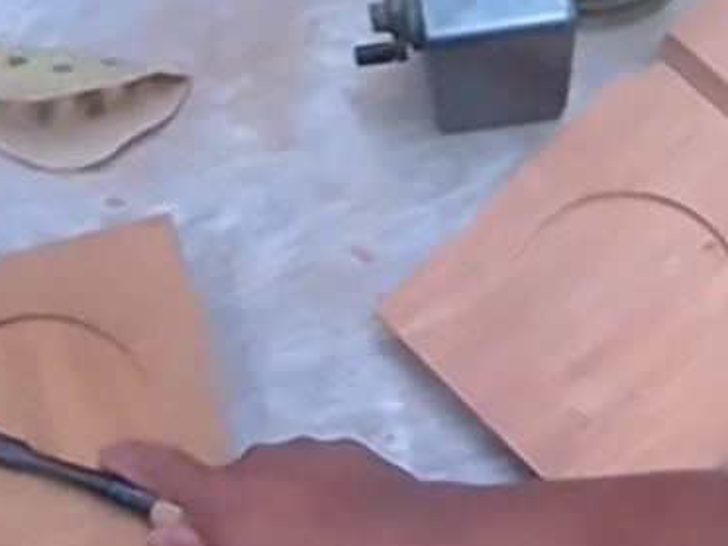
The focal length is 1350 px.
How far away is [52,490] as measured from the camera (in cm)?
63.4

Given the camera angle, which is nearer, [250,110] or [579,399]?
[579,399]

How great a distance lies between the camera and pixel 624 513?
0.479 meters

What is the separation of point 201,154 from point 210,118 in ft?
0.066

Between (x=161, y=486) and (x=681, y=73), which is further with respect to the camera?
(x=681, y=73)

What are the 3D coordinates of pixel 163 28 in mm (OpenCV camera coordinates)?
(-104, -129, 745)

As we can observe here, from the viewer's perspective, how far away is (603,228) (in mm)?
655

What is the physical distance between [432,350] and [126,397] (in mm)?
146

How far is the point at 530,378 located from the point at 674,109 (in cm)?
15.2

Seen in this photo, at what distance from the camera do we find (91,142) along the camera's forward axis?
72.5 centimetres

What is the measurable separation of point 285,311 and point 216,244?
0.050 meters

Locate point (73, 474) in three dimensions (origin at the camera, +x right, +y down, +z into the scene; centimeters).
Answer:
(-13.2, 9.3, 63.7)

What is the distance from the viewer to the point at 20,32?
747mm

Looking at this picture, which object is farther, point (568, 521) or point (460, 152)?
point (460, 152)

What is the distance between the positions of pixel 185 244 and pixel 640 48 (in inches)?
10.26

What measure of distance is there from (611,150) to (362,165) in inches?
5.14

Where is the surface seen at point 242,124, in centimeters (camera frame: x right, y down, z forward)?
(-6.2, -7.6, 72.0)

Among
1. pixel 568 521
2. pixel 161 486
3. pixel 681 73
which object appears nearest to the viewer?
pixel 568 521

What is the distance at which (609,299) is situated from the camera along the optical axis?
64.4 cm

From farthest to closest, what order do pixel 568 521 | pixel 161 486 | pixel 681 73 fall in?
pixel 681 73, pixel 161 486, pixel 568 521

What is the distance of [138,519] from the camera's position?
24.50 inches

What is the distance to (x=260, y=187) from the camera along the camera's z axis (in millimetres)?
709

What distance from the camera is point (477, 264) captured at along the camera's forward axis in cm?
65.5
